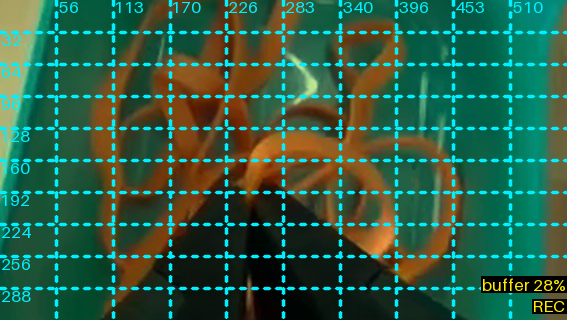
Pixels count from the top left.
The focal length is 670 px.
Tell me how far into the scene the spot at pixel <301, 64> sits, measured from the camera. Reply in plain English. About 17.7cm from the camera.
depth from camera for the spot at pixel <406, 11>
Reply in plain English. Roughly 18.0cm.
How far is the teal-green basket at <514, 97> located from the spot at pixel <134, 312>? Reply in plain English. That's roughly 11.5cm.
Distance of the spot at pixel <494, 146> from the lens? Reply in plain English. Roughly 16.2cm.
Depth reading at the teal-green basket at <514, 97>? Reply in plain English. Its depth is about 15.5cm.
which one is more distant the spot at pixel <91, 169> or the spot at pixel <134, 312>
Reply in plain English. the spot at pixel <91, 169>
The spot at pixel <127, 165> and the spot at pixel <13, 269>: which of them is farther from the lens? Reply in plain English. I think the spot at pixel <127, 165>.
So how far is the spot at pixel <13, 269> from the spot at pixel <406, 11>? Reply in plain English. That's roughly 11.9cm.
